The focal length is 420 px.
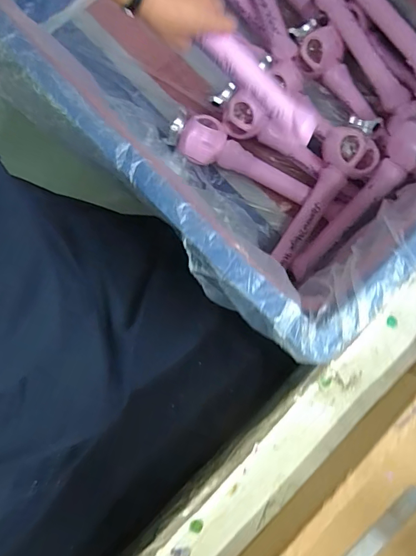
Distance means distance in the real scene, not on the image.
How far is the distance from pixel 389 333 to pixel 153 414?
29.0 centimetres

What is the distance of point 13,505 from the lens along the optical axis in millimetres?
418

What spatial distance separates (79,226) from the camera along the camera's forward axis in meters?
0.50

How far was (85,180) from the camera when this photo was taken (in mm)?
537

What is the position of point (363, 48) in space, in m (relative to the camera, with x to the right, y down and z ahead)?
(0.289, -0.426, 0.719)

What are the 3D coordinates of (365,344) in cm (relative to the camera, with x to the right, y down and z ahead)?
(14.0, 5.9, 36.9)

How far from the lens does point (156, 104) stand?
802 mm

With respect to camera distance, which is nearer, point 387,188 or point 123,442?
point 123,442

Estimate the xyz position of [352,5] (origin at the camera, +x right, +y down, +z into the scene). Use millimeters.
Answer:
(259, -490, 690)

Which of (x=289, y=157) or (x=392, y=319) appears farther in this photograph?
(x=289, y=157)

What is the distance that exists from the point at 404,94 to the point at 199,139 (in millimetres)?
390

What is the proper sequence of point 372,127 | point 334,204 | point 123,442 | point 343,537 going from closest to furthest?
point 343,537 → point 123,442 → point 372,127 → point 334,204

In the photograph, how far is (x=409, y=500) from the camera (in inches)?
14.04

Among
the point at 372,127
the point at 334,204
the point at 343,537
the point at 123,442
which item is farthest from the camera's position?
the point at 334,204

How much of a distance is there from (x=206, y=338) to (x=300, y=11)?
0.68 m

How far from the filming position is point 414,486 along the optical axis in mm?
358

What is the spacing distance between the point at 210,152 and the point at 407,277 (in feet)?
1.52

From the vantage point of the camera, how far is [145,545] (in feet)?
1.22

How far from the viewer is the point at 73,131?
1.290ft

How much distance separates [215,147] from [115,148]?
375 mm

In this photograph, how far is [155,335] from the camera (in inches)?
19.35

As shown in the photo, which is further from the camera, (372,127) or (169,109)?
(169,109)

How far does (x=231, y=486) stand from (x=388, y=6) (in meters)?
0.77
